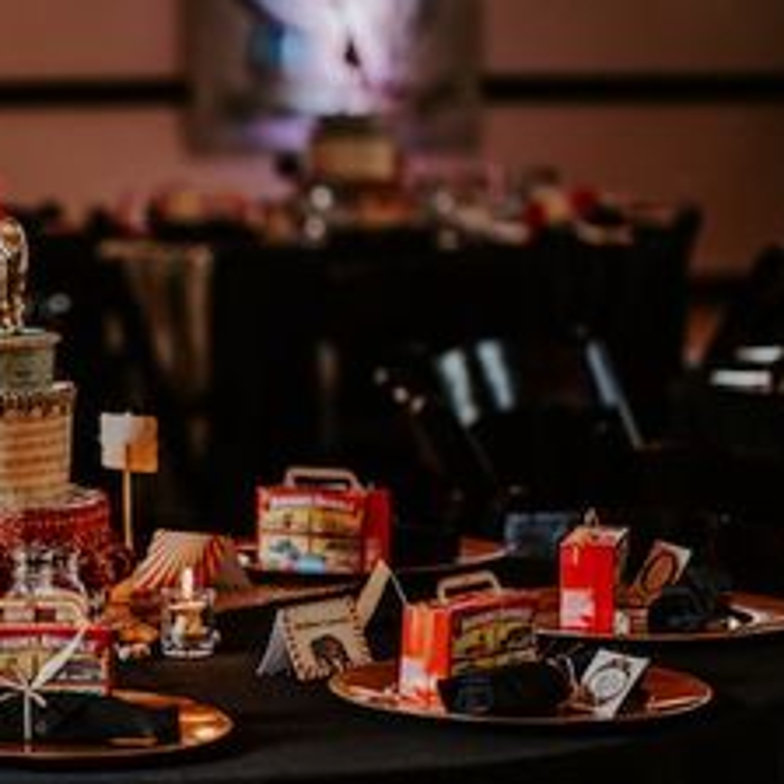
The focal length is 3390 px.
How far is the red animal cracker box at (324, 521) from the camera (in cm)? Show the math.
Endpoints: (255, 523), (392, 522)
Physical size ~ 17.0 cm
Apparent size = sqrt((392 - 255)**2 + (523 - 522)**2) = 137 px
Depth = focal length * physical size / apparent size = 3390 * 17.0 / 137 = 420.7 cm
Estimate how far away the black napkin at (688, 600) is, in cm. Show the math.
Endpoints: (648, 608), (729, 607)
Physical size ~ 9.0 cm
Apparent size = sqrt((729 - 648)**2 + (608 - 607)**2) = 81 px
Depth = focal length * physical size / apparent size = 3390 * 9.0 / 81 = 376.7 cm
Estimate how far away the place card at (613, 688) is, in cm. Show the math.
Endpoints: (633, 654), (594, 717)
Physical size ~ 7.3 cm
Apparent size = sqrt((633 - 594)**2 + (717 - 654)**2) = 74 px
Depth = focal length * physical size / apparent size = 3390 * 7.3 / 74 = 334.4 cm
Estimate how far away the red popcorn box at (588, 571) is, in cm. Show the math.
Endpoints: (598, 523), (582, 633)
Physical size ~ 12.4 cm
Apparent size = sqrt((598 - 582)**2 + (633 - 523)**2) = 111 px
Depth = focal length * physical size / apparent size = 3390 * 12.4 / 111 = 378.7 cm
